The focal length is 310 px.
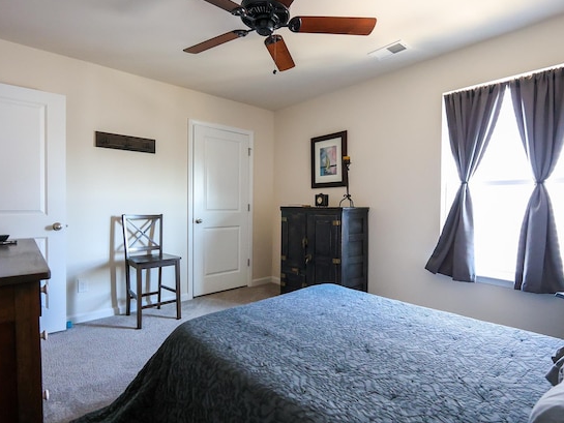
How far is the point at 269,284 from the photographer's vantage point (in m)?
4.44

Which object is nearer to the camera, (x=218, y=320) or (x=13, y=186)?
(x=218, y=320)

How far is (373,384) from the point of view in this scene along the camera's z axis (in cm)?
99

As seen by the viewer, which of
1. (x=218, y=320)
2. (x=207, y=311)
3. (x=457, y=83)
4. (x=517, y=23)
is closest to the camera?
(x=218, y=320)

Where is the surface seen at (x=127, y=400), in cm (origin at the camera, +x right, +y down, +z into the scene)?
(-73, 90, 144)

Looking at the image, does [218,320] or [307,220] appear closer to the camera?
[218,320]

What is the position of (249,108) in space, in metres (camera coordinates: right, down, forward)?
(-0.44, -1.41, 4.29)

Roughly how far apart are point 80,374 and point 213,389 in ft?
5.10

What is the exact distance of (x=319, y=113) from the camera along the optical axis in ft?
12.9

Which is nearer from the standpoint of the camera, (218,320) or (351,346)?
(351,346)

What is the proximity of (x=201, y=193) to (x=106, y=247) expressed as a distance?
1.22m

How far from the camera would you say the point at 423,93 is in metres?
3.01

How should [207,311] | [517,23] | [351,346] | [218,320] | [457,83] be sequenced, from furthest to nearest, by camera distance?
[207,311] > [457,83] > [517,23] > [218,320] > [351,346]

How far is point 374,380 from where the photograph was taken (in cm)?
101

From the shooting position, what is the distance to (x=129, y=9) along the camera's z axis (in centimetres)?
213

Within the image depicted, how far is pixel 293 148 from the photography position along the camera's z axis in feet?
14.1

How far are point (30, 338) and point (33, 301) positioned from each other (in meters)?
0.12

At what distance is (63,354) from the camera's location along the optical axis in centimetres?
229

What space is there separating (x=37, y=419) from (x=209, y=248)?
2.93 m

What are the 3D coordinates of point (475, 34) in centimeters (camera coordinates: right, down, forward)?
(149, -136, 251)

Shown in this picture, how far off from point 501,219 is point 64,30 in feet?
12.4

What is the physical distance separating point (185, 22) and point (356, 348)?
2.41 metres

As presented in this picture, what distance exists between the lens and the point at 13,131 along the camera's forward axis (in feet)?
8.08
